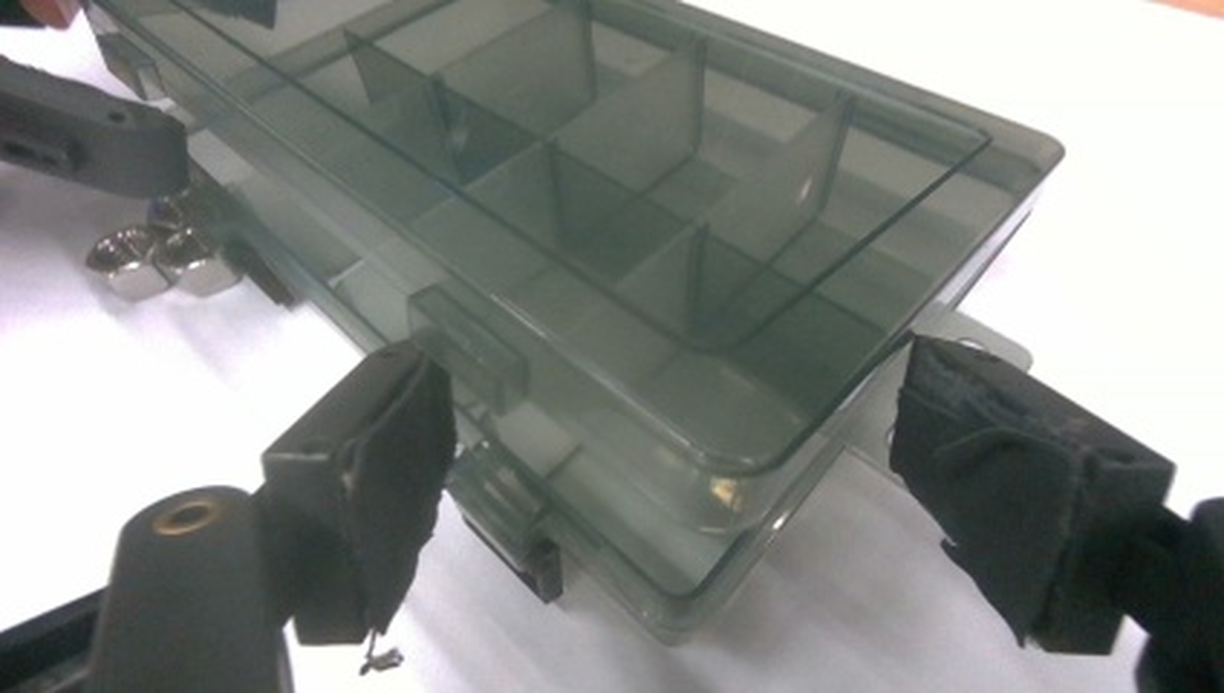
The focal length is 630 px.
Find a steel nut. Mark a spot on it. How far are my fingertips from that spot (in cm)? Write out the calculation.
Where the fingertips would meet: at (660, 382), depth ≈ 11.2 cm
Steel nut: at (119, 255), depth ≈ 18.7 cm
Ahead = object depth - fingertip depth = 18.7 - 11.2 = 7.5 cm
Right of the fingertips ≈ -15.6 cm
Down from the fingertips ≈ -3.4 cm
Distance = sqrt(ahead^2 + right^2 + down^2) = sqrt(7.5^2 + (-15.6)^2 + (-3.4)^2) = 17.6 cm
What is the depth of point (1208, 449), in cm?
14.3
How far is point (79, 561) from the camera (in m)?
0.144
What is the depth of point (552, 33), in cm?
20.5
